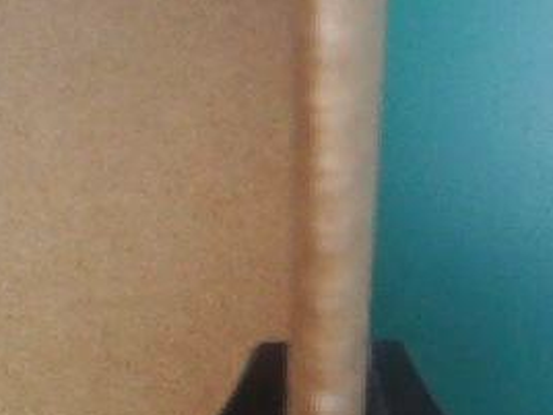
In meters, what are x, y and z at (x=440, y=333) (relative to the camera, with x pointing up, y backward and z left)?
(-0.046, -0.376, -0.060)

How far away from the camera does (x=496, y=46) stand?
388mm

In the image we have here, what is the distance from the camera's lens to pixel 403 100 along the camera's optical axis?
39.9cm

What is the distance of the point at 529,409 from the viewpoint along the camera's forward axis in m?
0.359

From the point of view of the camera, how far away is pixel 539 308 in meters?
0.364

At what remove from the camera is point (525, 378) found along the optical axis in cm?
36.1

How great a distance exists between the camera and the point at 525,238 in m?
0.371

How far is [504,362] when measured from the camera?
1.199 feet

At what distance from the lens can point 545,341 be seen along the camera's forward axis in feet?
1.184

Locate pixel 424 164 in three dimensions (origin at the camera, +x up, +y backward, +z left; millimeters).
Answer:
(17, -391, -57)

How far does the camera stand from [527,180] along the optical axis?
1.227ft

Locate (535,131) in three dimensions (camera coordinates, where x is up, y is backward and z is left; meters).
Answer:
(0.028, -0.376, -0.097)
